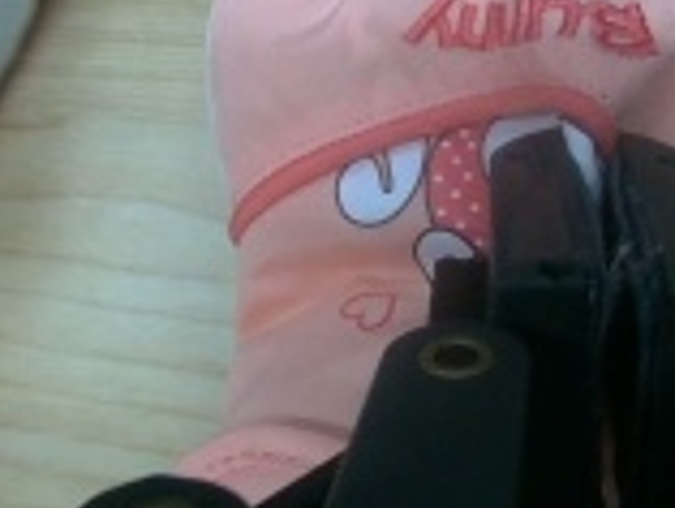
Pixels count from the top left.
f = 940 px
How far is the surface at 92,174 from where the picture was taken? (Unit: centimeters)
18.6 cm.
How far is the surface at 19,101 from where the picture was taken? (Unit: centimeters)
19.6 cm.
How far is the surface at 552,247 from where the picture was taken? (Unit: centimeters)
8.1 cm.
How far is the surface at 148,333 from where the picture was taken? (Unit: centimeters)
17.1 cm.
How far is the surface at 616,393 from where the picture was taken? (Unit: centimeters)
8.4 cm.
